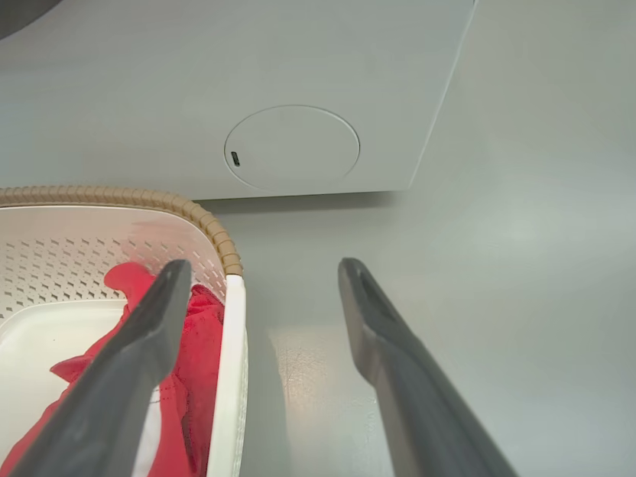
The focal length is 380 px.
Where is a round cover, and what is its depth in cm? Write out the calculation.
Pixel: (293, 148)
Opposite edges: (224, 151), (358, 140)
Size in the image = sqrt((358 - 224)^2 + (151 - 140)^2) = 134 px
Physical size ≈ 11.4 cm
Depth = focal length * physical size / size in the image = 380 * 11.4 / 134 = 32.3 cm
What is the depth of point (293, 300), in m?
0.35
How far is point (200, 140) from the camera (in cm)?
31.4
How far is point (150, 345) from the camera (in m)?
0.09
